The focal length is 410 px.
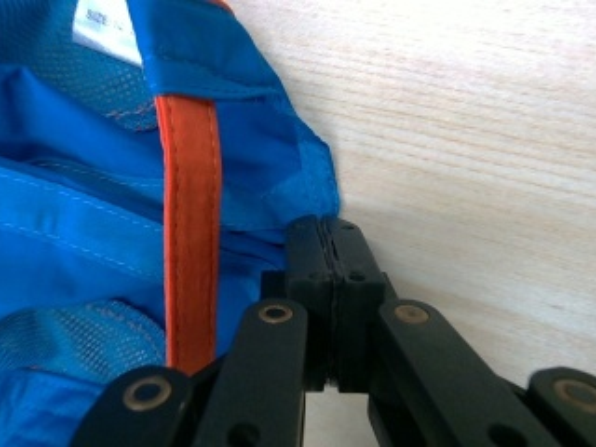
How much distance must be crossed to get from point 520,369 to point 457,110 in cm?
6.8

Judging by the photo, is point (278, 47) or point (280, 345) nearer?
point (280, 345)

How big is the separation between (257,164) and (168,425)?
0.060 m

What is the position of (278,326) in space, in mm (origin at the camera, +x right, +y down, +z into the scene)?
(-3, 18, 70)

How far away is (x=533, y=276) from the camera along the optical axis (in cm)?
10.2

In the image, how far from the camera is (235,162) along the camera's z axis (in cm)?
9.6

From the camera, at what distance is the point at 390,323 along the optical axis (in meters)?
0.071

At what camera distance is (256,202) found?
94mm

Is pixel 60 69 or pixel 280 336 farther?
pixel 60 69

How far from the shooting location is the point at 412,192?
105mm

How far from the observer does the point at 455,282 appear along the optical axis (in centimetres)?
10.6

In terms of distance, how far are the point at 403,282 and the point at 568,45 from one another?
67 mm

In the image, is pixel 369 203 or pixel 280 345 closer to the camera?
pixel 280 345

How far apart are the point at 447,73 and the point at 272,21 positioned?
47mm

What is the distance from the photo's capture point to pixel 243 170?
0.306 feet

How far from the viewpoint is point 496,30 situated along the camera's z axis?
0.095 metres

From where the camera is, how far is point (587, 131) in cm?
9.4

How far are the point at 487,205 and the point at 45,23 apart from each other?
0.119 m

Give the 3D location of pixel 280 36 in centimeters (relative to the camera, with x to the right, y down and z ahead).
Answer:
(-0.5, -4.9, 10.6)

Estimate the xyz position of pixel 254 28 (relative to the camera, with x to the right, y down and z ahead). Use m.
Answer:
(-0.012, -0.052, 0.107)
